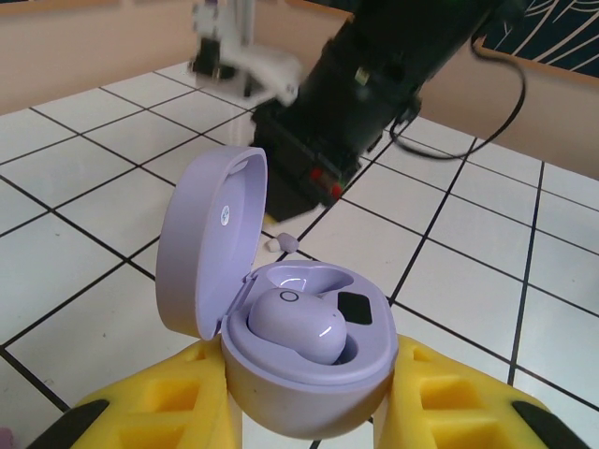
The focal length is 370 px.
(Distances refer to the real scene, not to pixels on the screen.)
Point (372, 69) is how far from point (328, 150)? Best guess: 1.9 in.
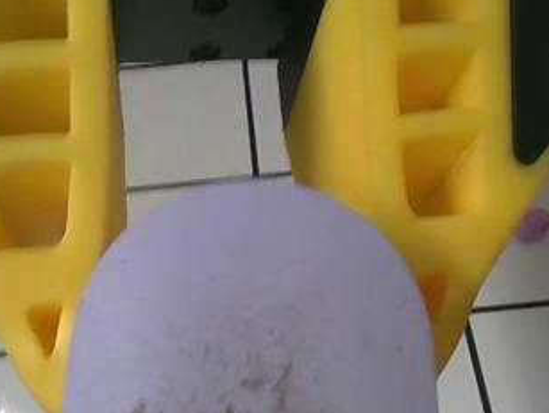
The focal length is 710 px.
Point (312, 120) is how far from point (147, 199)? Best guess: 12.5 in.
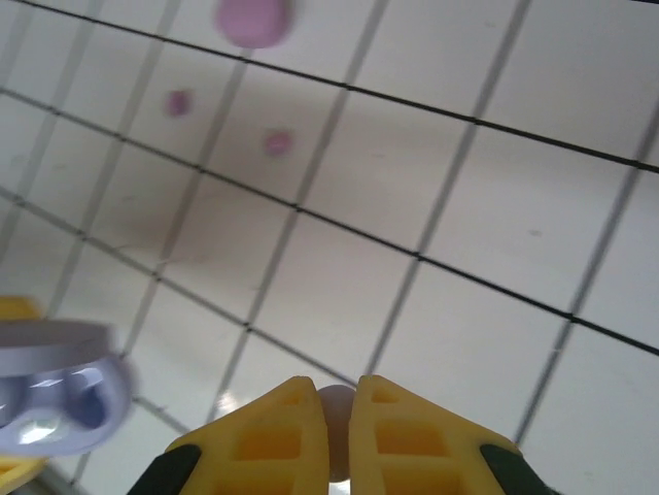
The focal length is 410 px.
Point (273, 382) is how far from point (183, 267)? Best guess: 4.8 in.
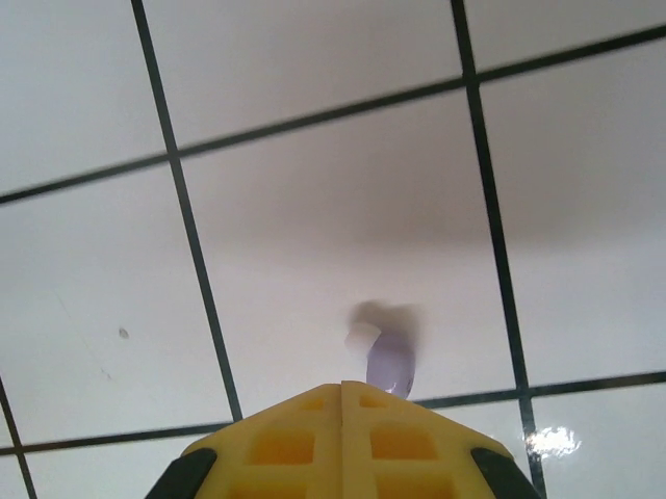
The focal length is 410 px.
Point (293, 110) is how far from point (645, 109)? Best guess: 4.1 in.
